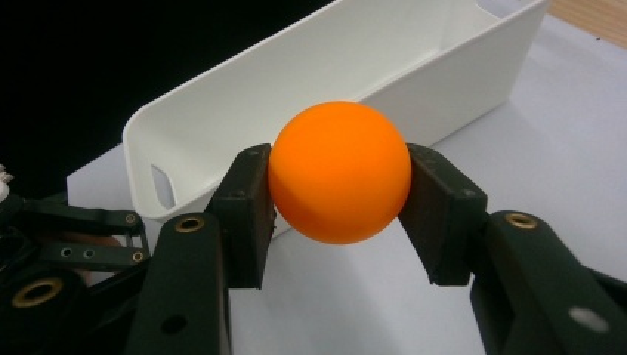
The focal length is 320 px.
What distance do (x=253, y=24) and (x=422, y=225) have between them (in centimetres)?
97.7

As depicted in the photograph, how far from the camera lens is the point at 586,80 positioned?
25.7cm

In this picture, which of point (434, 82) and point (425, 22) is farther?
point (425, 22)

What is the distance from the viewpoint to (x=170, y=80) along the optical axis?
97.1 cm

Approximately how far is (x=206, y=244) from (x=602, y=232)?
240mm

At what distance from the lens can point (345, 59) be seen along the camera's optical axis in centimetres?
26.9

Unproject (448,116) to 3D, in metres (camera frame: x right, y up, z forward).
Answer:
(0.098, 0.044, 0.233)

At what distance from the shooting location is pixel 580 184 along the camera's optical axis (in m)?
0.215

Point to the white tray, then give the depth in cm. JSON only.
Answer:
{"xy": [222, 129], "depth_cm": 26.5}

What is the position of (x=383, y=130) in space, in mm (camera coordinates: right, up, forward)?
(20, 13, 92)

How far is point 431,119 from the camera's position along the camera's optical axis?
0.225m

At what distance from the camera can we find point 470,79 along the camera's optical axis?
20.9 cm

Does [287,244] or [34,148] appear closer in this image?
[287,244]

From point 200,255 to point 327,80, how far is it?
0.237 meters

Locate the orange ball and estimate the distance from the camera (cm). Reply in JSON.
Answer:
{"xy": [339, 172], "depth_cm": 8.5}

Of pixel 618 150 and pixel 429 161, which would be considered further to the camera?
pixel 618 150

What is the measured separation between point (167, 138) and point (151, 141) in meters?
0.013

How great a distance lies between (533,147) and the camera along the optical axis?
0.238m

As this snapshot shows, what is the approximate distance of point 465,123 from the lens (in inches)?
9.97
